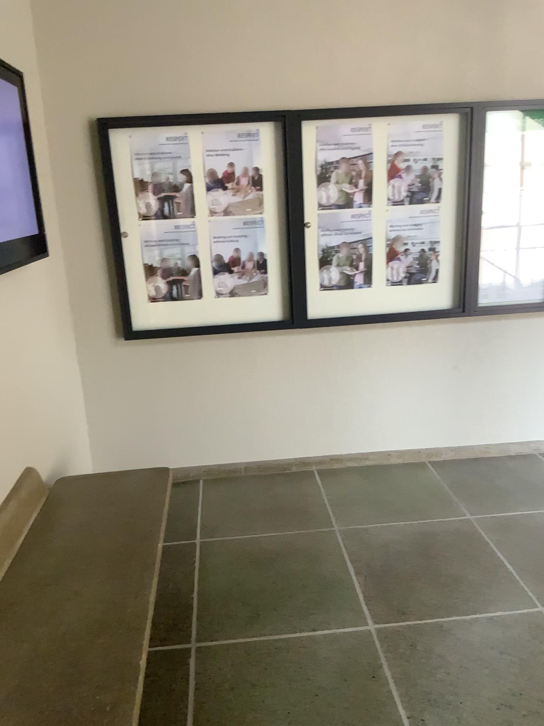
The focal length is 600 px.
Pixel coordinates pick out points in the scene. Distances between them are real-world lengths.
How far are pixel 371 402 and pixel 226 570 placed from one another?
54.0 inches

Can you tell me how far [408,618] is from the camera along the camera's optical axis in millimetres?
2322

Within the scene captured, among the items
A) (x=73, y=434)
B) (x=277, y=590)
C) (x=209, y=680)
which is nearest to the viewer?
(x=209, y=680)

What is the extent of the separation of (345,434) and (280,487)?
520 mm

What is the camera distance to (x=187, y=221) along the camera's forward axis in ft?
10.5

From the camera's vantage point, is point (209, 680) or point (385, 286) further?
point (385, 286)

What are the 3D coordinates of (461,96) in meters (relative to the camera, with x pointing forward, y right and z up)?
(3.14, 0.99, 1.34)

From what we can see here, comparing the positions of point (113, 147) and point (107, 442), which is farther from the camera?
point (107, 442)

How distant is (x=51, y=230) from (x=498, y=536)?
2.66m

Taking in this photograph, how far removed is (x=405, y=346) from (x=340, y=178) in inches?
40.1

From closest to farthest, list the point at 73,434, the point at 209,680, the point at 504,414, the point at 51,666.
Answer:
the point at 51,666
the point at 209,680
the point at 73,434
the point at 504,414

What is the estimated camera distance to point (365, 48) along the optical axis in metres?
3.05

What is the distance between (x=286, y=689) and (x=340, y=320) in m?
1.94

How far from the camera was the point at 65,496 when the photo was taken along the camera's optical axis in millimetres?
2443

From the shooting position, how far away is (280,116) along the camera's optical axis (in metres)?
3.09

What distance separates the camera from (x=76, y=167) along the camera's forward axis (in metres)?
3.07

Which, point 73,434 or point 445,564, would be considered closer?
point 445,564

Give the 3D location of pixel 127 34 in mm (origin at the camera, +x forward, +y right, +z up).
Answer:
(2932, -695, 1556)

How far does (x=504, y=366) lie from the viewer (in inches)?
141

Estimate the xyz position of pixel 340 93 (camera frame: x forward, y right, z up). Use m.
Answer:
(3.09, 0.35, 1.34)

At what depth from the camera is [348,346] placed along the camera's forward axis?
136 inches

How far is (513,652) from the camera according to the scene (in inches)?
84.2

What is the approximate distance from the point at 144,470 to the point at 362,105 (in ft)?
6.96
